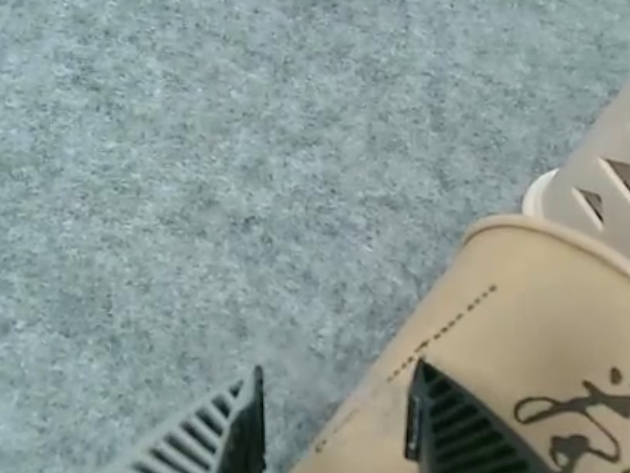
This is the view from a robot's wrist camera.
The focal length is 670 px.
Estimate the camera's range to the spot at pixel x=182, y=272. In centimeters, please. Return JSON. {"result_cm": 18.8}
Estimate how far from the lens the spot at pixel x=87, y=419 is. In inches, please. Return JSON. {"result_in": 6.5}
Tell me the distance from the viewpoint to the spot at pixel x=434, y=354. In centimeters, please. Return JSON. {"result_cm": 13.6}
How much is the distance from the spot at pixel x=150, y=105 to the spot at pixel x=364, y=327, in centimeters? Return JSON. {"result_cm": 9.6}
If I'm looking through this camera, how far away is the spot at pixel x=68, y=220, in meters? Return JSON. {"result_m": 0.188}
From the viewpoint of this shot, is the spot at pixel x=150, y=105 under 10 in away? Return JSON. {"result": true}
